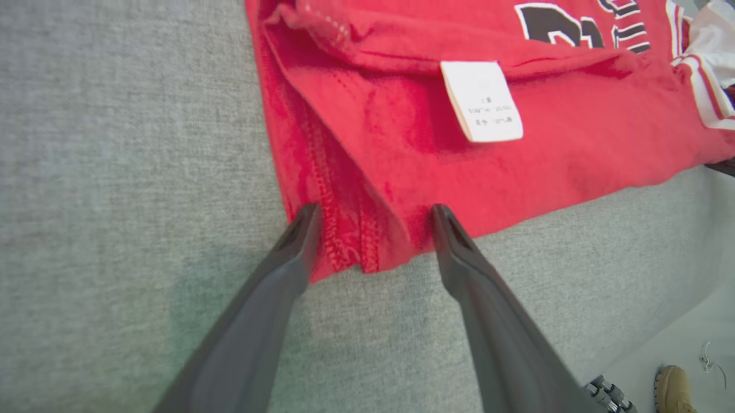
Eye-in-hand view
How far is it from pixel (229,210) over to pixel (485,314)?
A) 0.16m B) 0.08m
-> B
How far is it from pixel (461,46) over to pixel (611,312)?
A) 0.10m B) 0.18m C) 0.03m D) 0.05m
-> B
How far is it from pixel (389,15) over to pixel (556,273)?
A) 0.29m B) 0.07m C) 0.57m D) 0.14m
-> D
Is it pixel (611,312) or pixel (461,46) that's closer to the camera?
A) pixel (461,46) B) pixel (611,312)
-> A
